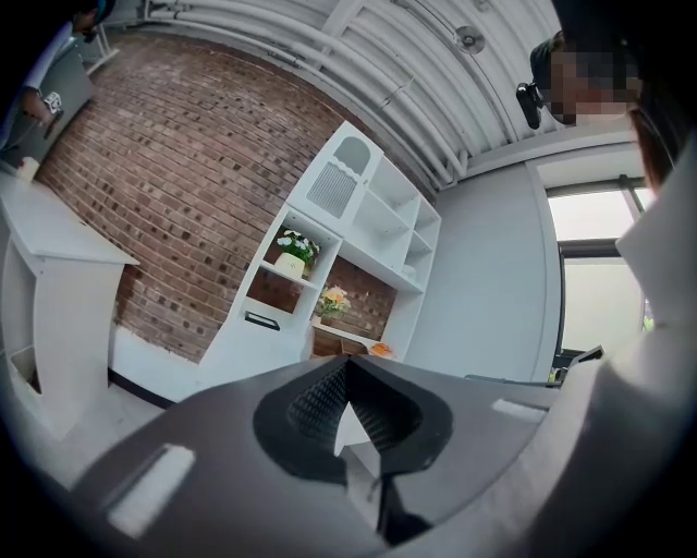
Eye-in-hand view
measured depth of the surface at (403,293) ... 122.0 cm
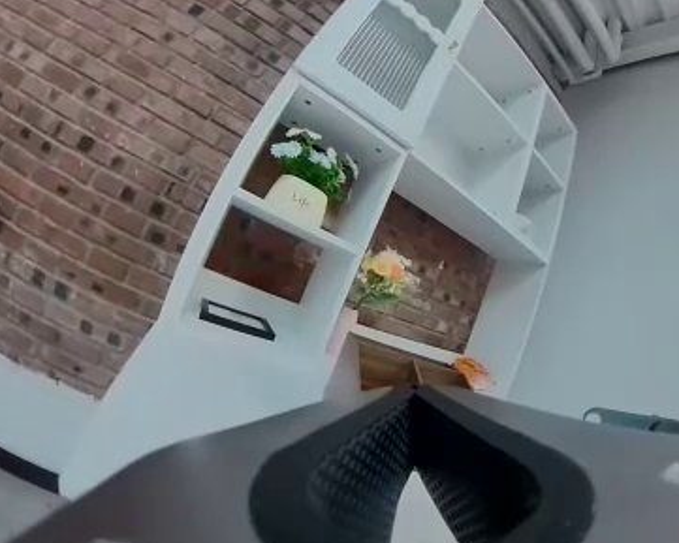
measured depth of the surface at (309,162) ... 55.8 cm
